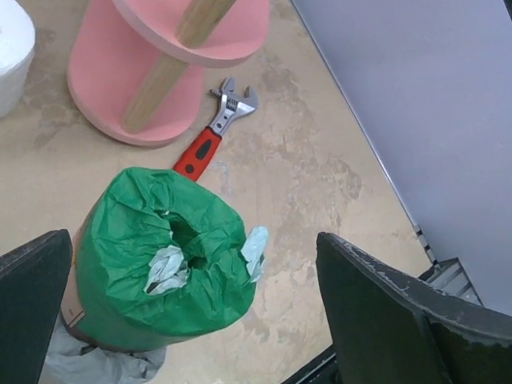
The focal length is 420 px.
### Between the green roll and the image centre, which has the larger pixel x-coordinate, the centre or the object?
the centre

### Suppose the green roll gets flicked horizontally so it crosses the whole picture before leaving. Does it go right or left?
right

